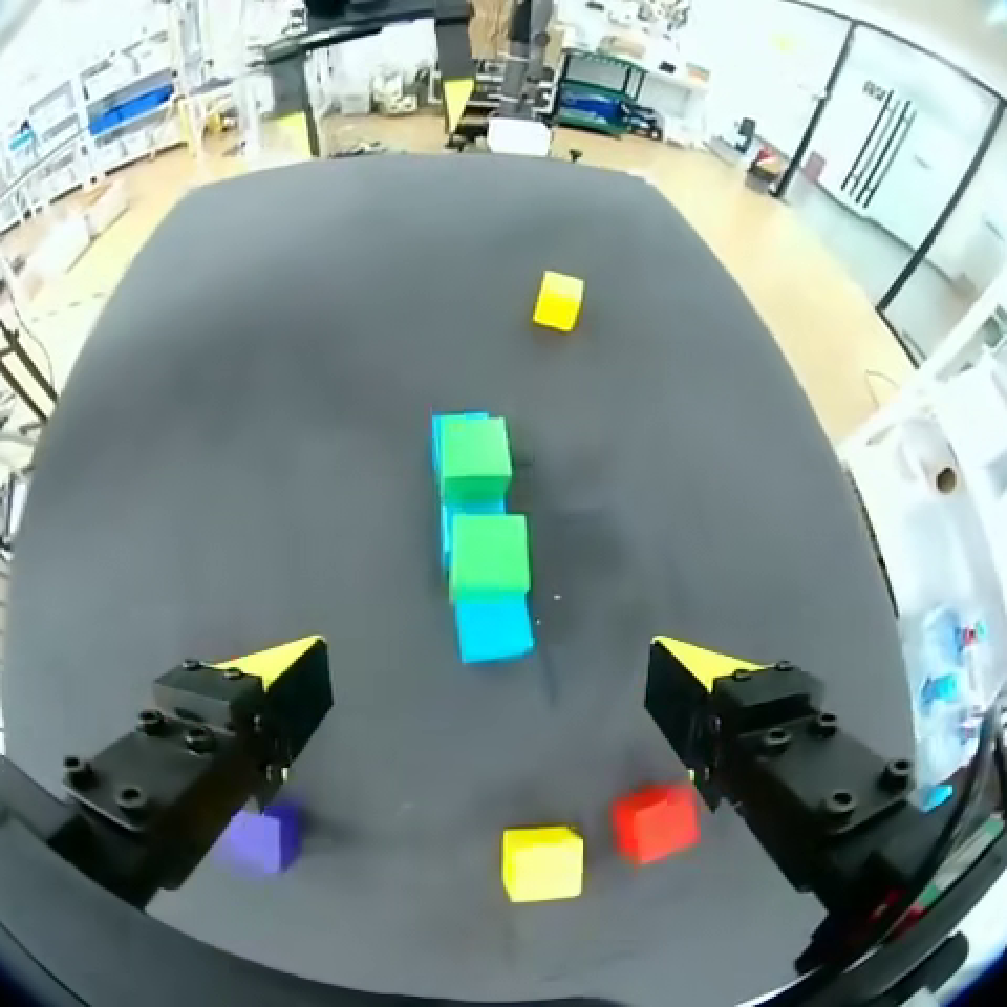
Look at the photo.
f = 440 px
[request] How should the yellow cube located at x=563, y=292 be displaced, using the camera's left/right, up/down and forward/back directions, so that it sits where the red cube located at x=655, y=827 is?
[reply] right 1.0 in, down 11.7 in and back 5.9 in
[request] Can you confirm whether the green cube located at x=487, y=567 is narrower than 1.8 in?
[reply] yes
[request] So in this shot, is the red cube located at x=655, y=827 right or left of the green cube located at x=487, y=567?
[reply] right
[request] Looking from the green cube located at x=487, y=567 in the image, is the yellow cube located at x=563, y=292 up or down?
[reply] up
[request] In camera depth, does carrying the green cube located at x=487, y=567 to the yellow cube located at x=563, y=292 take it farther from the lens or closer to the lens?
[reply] farther
